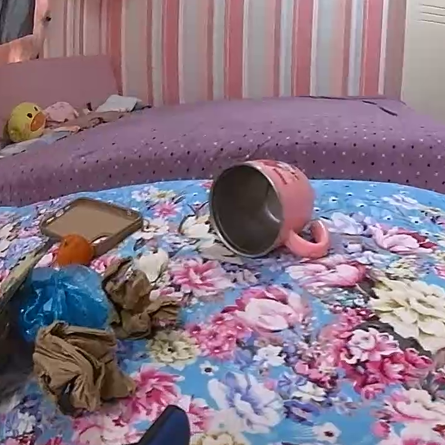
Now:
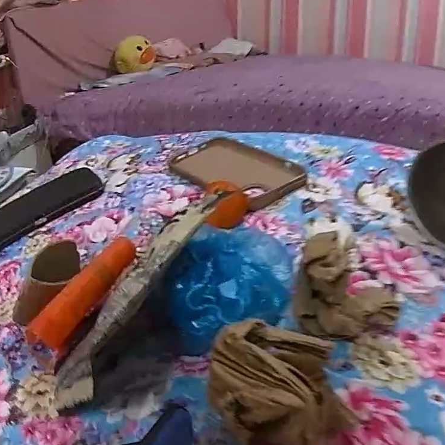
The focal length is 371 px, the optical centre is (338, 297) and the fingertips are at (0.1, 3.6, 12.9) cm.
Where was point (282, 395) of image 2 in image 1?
[69, 365]
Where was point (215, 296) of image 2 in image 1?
[41, 312]
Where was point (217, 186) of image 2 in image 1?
[67, 239]
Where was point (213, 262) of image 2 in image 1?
[41, 290]
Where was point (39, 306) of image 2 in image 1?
out of view
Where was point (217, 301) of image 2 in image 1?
[42, 315]
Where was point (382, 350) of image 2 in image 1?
[172, 341]
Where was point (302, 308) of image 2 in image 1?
[112, 318]
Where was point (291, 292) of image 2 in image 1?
[108, 309]
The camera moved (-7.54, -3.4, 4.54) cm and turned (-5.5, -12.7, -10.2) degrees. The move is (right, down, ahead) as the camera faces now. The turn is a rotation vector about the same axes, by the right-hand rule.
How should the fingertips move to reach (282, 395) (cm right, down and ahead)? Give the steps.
Match in image 1: (69, 365)
Lens distortion: large, but it mostly cancels out here
Corrected for the turn = (69, 365) rotated by (5.5, 12.7, 10.2) degrees = (176, 287)
Disparity in y = 287 - 395 = -108 px
Pixels from centre = 287 - 297 = -10 px
Depth = (focal length * move down - pixels from centre * move ahead) / disparity = (371 * (-3.4) - (-10) * 4.54) / (-108) = (-1261.4 - (-45.4)) / (-108) = -1216 / (-108) = 11.3 cm
Right of the camera = (x - centre x) * depth / focal length = (282 - 338) * 11.3 / 371 = -1.7 cm
Down from the camera = (y - centre y) * depth / focal length = (395 - 297) * 11.3 / 371 = 3.0 cm
Offset = (right, down, depth) - fingertips = (-1.7, 3.0, 11.3) - (0.1, 3.6, 12.9) = (-1.8, -0.6, -1.6) cm
Would closing now pinch that exact spot? maybe
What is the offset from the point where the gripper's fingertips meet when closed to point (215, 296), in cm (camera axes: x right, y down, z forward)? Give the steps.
Match in image 1: (41, 312)
Lens distortion: too large to triangulate
Depth by eye ~ 14.3 cm
Right of the camera ~ -5.0 cm
Down from the camera ~ -0.1 cm
Offset = (right, down, depth) - fingertips = (-5.0, -0.1, 14.3) - (0.1, 3.6, 12.9) = (-5.1, -3.7, 1.4) cm
Would closing now pinch that exact spot? no
